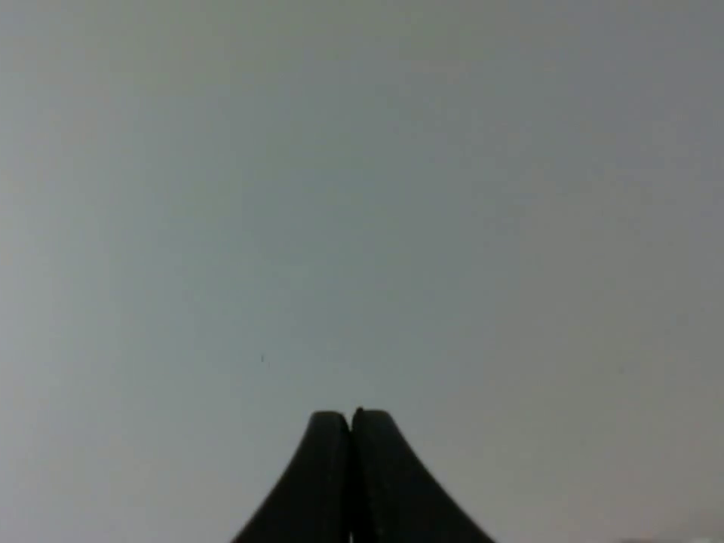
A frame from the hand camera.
I'd like the distance from the camera to the spot at (329, 489).
About 8.7 centimeters.

How far from the camera would you say the spot at (541, 321) is?
About 54.9 centimeters.

distance from the spot at (541, 321) to the spot at (673, 249)?
About 11.0 centimeters.

The spot at (187, 153) and the spot at (636, 305): distance?
About 36.2 centimeters.

Please report the distance between the lens and the spot at (673, 249).
About 53.2 centimeters.

Guess how far the spot at (187, 153) is from the lens.
About 49.9 centimeters.

